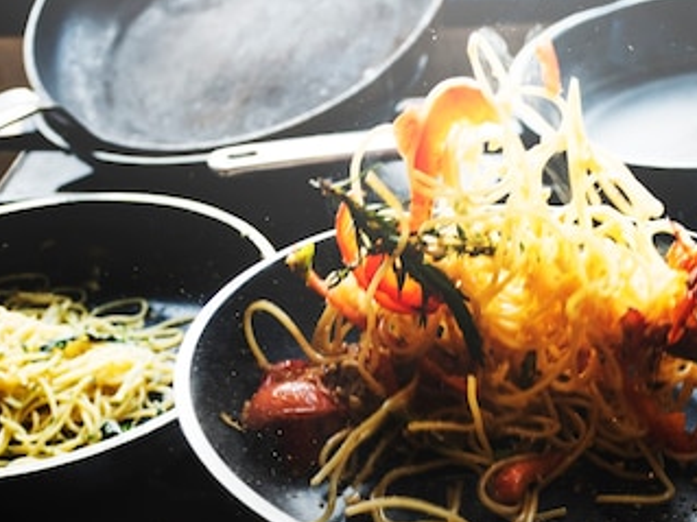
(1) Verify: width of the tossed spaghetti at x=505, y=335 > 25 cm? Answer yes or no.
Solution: no
